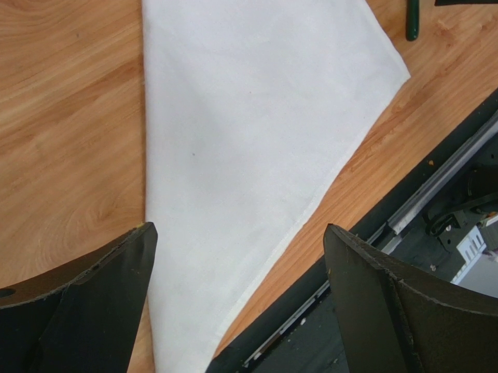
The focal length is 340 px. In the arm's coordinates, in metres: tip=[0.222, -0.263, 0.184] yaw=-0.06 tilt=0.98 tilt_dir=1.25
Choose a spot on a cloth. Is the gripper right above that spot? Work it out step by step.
Cloth: at (276, 74)
Spot straight below the gripper: (173, 220)
Offset right in the picture: about 0.104 m
Offset up in the picture: about 0.154 m
Picture right, in the arm's axes = (cos(yaw), sin(yaw)) = (cos(-0.06), sin(-0.06)) = (0.998, -0.060)
Picture up, in the arm's axes = (-sin(yaw), cos(yaw)) = (0.060, 0.998)
Move = offset right * picture right + offset up * picture up = 0.104 * (0.998, -0.060) + 0.154 * (0.060, 0.998) = (0.113, 0.147) m
New position = tip + move = (0.222, -0.263) + (0.113, 0.147) = (0.335, -0.116) m
Distance to move = sqrt(0.113^2 + 0.147^2) = 0.185 m
Lined up (within 0.02 m)? 0.185 >= 0.02, so no
